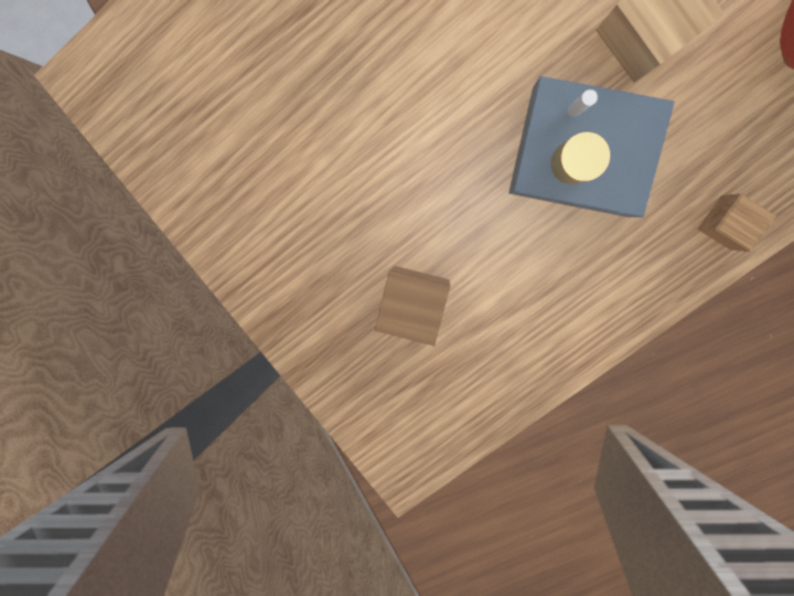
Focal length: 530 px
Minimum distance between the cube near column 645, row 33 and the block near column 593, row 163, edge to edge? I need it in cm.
1.1
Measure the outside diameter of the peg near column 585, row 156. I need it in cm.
2.2
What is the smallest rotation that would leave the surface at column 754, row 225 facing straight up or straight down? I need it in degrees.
0
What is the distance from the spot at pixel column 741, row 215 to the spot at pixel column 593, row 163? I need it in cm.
8.8
